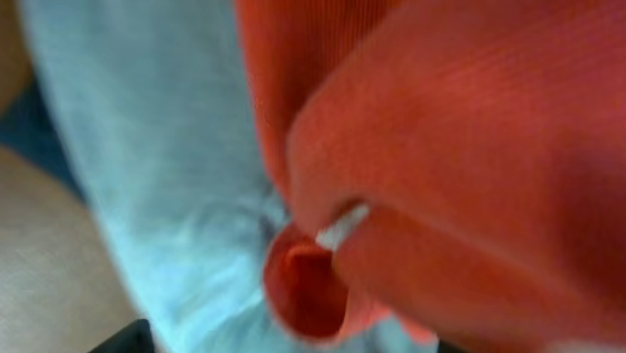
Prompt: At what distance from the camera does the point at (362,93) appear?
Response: About 7 centimeters from the camera.

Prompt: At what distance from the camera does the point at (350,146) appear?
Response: About 7 centimeters from the camera.

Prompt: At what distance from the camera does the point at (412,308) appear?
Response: About 9 centimeters from the camera.

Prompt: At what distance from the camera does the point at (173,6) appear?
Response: About 9 centimeters from the camera.

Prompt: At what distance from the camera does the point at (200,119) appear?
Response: About 10 centimeters from the camera.

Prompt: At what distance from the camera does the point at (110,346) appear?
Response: About 8 centimeters from the camera.

